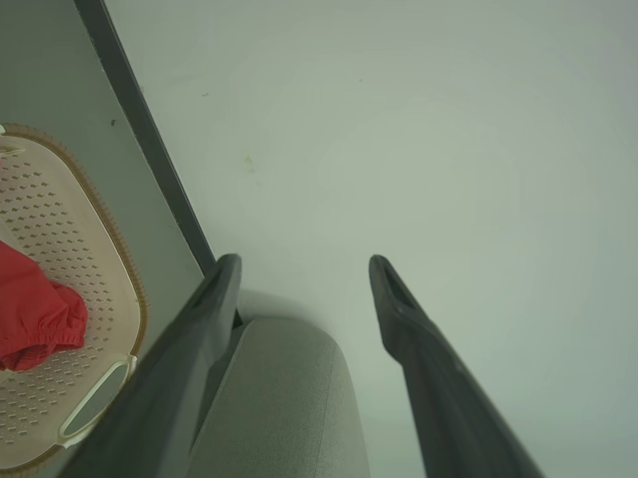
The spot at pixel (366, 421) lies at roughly 105 cm from the camera.
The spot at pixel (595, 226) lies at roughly 56 cm from the camera.
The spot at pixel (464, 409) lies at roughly 6 cm from the camera.
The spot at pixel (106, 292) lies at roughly 40 cm from the camera.
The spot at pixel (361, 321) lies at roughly 78 cm from the camera.
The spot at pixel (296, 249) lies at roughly 69 cm from the camera.
